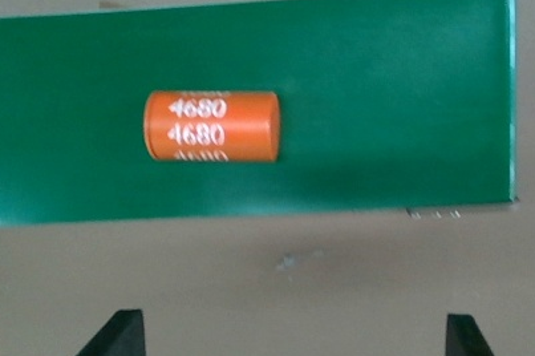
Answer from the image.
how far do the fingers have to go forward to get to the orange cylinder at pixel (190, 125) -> 17.7 cm.
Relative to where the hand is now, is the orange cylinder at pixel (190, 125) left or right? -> Left.
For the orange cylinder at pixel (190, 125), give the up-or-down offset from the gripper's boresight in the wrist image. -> Up by 4.9 cm.
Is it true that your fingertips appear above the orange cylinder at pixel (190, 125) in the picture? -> No.
